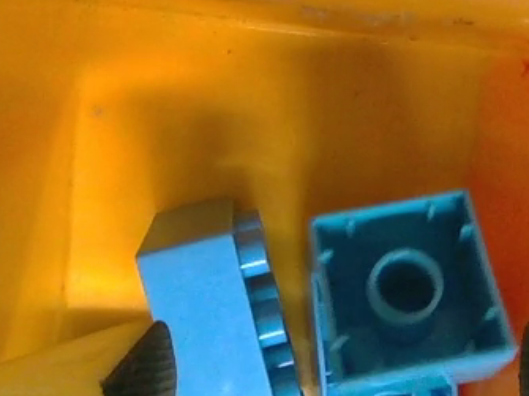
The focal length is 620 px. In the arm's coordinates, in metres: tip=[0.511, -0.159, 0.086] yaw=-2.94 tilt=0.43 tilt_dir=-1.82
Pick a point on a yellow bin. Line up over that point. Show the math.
Yellow bin: at (297, 63)
Spot straight below the gripper: (325, 305)
Offset right in the picture ≈ 0.001 m
Offset up in the picture ≈ 0.046 m
Picture right, in the arm's axes = (cos(yaw), sin(yaw)) = (cos(-2.94), sin(-2.94)) = (-0.980, -0.200)
Picture up, in the arm's axes = (-sin(yaw), cos(yaw)) = (0.200, -0.980)
Move = offset right × picture right + offset up × picture up = 0.001 × (-0.980, -0.200) + 0.046 × (0.200, -0.980) = (0.008, -0.045) m
Goal = tip + move = (0.511, -0.159) + (0.008, -0.045) = (0.519, -0.204) m
Distance to move = √(0.008² + (-0.045)²) = 0.046 m
Lined up already (within 0.02 m)? 0.046 ≥ 0.02, so no
